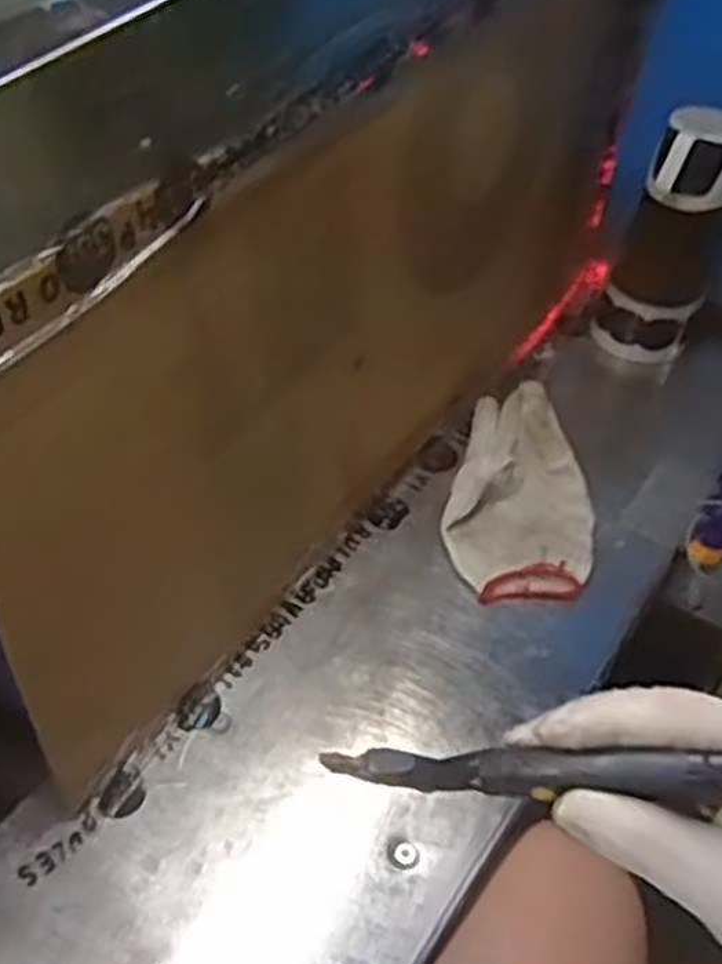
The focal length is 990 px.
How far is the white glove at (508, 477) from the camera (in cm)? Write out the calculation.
Edge pixels: (524, 380), (524, 600)
True size ≈ 16.0 cm
Apparent size = 600 − 380 = 220 px
Distance from the camera = focal length × true size ÷ apparent size = 990 × 16.0 ÷ 220 = 72.0 cm
